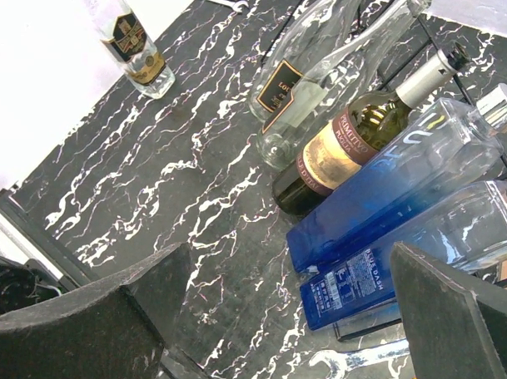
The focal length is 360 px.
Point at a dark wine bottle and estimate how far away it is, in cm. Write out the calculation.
Position in the image: (370, 121)
Opposite edges: (277, 205), (457, 43)
Apparent size = √((457 − 277)² + (205 − 43)²) = 242 px
Actual size ≈ 28.9 cm
Depth = focal length × actual size / apparent size = 360 × 28.9 / 242 = 43.0 cm
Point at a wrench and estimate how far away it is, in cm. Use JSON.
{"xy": [341, 361], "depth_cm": 45.4}
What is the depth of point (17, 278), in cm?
45.5
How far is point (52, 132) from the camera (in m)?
0.711
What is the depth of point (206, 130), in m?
0.642
